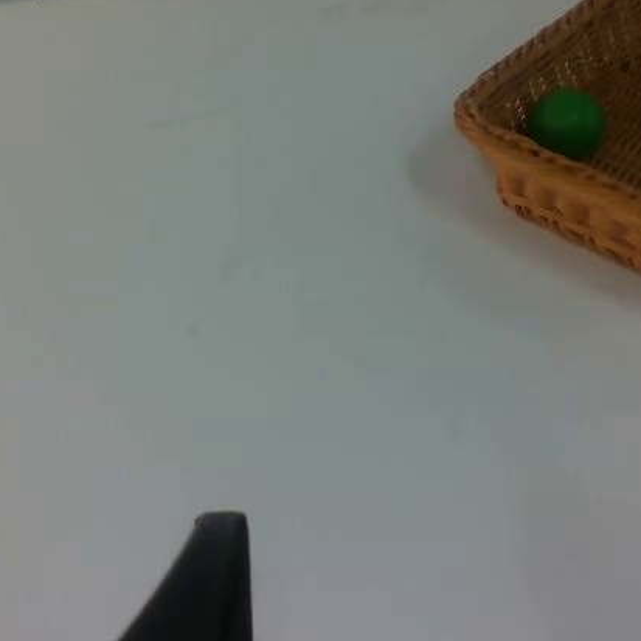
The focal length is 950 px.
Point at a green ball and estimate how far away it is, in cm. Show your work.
Pixel: (568, 115)
Edge pixels: (536, 104), (601, 137)
Span in the image = sqrt((601 - 536)^2 + (137 - 104)^2) = 73 px
True span: about 4.1 cm
Depth = focal length * true span / span in the image = 950 * 4.1 / 73 = 53.4 cm
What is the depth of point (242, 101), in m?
0.640
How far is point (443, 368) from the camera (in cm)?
48.8
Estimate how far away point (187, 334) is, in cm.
50.9
